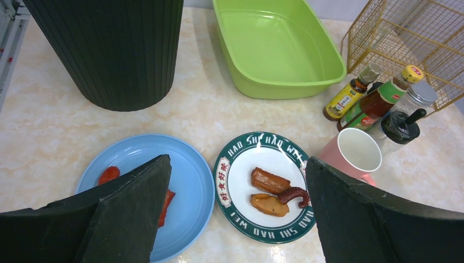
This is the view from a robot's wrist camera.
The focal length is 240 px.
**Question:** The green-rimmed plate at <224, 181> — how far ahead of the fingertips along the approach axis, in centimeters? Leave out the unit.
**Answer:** 11.4

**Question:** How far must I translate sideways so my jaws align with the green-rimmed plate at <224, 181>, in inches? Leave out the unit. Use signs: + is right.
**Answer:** -0.8

